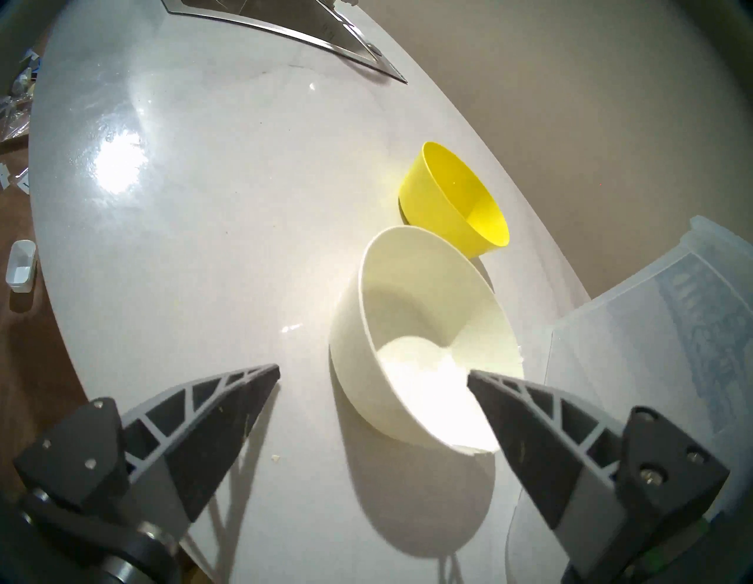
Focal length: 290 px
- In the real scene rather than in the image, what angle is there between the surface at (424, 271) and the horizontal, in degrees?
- approximately 72°
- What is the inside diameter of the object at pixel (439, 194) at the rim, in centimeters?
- approximately 11.2 centimeters
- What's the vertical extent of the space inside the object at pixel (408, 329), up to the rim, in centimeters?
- approximately 4.4 centimeters
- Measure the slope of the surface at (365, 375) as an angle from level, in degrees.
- approximately 76°
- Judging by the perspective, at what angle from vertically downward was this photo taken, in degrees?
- approximately 49°
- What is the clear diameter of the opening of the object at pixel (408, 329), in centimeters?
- approximately 11.2 centimeters
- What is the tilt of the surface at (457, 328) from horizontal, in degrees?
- approximately 72°
